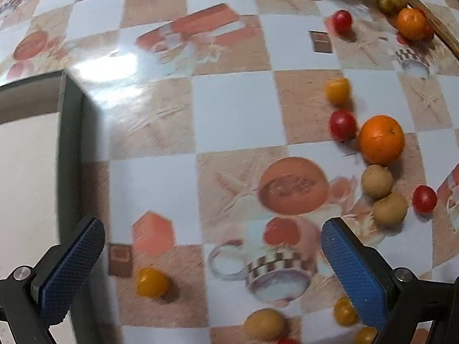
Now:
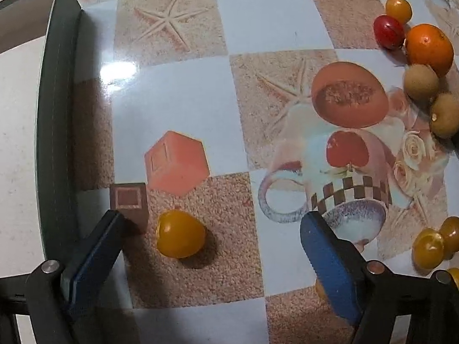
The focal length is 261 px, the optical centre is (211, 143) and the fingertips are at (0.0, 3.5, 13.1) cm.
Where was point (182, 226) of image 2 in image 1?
[153, 277]
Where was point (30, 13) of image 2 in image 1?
[42, 92]
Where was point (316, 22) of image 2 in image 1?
[275, 118]
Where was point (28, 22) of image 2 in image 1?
[40, 98]
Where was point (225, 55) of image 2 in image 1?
[193, 153]
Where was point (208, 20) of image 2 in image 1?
[183, 118]
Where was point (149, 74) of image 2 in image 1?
[136, 165]
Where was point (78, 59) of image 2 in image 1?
[83, 142]
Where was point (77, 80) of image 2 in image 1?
[83, 161]
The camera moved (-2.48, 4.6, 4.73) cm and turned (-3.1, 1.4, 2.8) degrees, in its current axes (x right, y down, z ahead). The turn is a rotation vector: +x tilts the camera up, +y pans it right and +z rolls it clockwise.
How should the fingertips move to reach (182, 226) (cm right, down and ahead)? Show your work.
Match in image 1: (153, 277)
Lens distortion: too large to triangulate
Depth by eye ≈ 10.3 cm
Right of the camera = (x - centre x) × depth / focal length = (182 - 211) × 10.3 / 261 = -1.1 cm
Down from the camera = (y - centre y) × depth / focal length = (226 - 143) × 10.3 / 261 = 3.3 cm
From the fingertips = (right, down, depth) - fingertips = (-1.1, 3.3, 10.3) - (0.0, 3.5, 13.1) = (-1.1, -0.2, -2.8) cm
Is that point where the fingertips would close? maybe
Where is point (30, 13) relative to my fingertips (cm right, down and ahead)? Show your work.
Match in image 1: (42, 92)
Lens distortion: too large to triangulate
Depth by eye ≈ 13.7 cm
Right of the camera ≈ -13.0 cm
Down from the camera ≈ -9.3 cm
From the fingertips = (right, down, depth) - fingertips = (-13.0, -9.3, 13.7) - (0.0, 3.5, 13.1) = (-13.0, -12.8, 0.6) cm
Is that point where the fingertips would close? no
